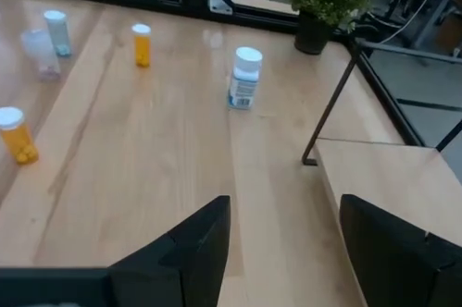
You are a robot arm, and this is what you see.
For the bottle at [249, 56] versus the white cap at [6, 116] in the camera frame, the vertical direction is up.
Which way the bottle moves to reach the white cap at [6, 116], left or right in the image: left.
the depth move for the white cap at [6, 116] to reach the bottle, relative to the camera, is farther
